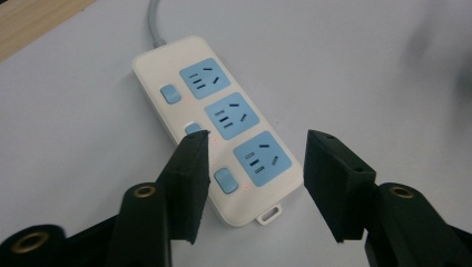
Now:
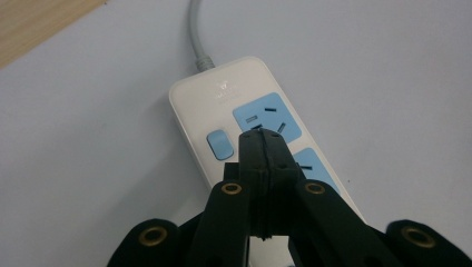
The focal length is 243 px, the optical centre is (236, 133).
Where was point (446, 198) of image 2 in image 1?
[354, 130]
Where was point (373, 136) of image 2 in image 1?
[297, 90]
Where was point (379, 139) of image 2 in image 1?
[301, 92]
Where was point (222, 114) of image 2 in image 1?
[171, 74]
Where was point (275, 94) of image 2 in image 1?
[211, 58]
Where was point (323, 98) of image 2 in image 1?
[256, 66]
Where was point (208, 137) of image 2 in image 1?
[161, 89]
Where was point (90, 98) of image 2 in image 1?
[74, 77]
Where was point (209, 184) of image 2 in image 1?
[163, 120]
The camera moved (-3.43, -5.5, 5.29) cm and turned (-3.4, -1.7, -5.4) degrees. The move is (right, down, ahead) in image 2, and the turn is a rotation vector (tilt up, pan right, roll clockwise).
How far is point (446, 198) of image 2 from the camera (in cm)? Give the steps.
Same point in image 1: (354, 130)
Lens distortion: small
With the camera's turn undone = (354, 130) rotated by (3.4, 1.7, 5.4) degrees = (364, 127)
Parallax in x = 364 − 446 = -82 px
Pixels from centre = 364 − 236 = 128 px
Depth = (focal length × move right − pixels from centre × move ahead) / parallax = (243 × (-3.43) − 128 × 5.29) / (-82) = (-833.49 − 677.12) / (-82) = -1510.61 / (-82) = 18.4 cm
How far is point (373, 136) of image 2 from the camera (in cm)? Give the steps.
Same point in image 1: (297, 90)
Lens distortion: small
With the camera's turn undone = (297, 90) rotated by (3.4, 1.7, 5.4) degrees = (310, 81)
Parallax in x = 310 − 373 = -63 px
Pixels from centre = 310 − 236 = 74 px
Depth = (focal length × move right − pixels from centre × move ahead) / parallax = (243 × (-3.43) − 74 × 5.29) / (-63) = (-833.49 − 391.46) / (-63) = -1224.95 / (-63) = 19.4 cm
